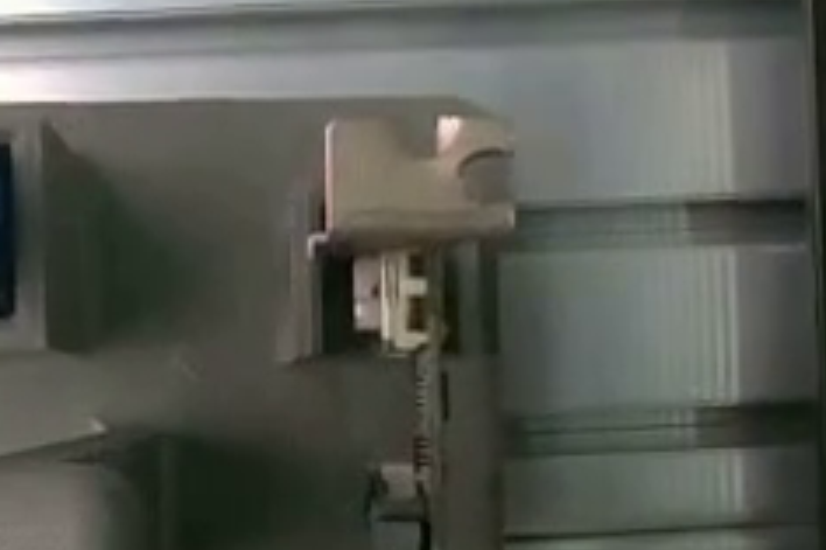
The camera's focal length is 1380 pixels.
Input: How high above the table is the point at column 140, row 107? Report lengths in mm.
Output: 0
